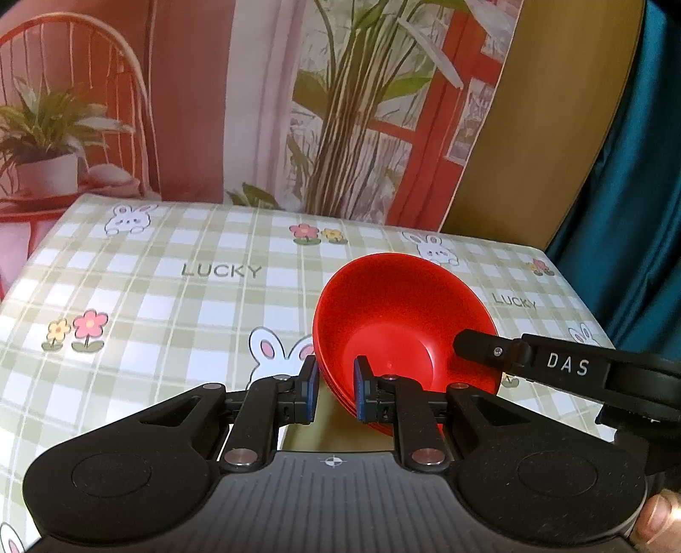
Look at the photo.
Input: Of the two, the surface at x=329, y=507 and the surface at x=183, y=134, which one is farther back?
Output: surface at x=183, y=134
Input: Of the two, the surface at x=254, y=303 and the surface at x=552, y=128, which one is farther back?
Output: surface at x=552, y=128
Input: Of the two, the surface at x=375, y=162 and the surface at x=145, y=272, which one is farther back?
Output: surface at x=375, y=162
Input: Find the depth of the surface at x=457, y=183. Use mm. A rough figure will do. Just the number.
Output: 526
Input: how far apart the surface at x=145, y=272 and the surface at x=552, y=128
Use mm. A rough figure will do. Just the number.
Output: 712
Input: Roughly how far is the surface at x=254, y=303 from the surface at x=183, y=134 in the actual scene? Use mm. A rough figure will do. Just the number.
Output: 316
